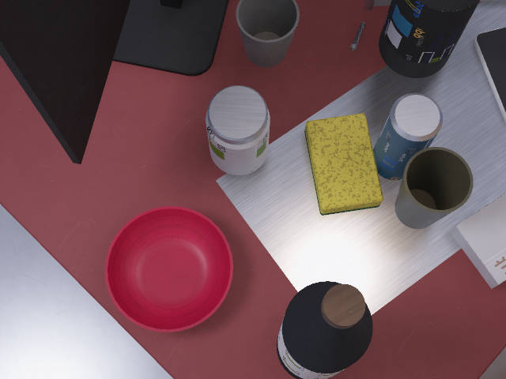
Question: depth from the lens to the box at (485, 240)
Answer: ~829 mm

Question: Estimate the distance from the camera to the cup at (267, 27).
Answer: ~922 mm

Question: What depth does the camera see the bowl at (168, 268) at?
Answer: ~842 mm

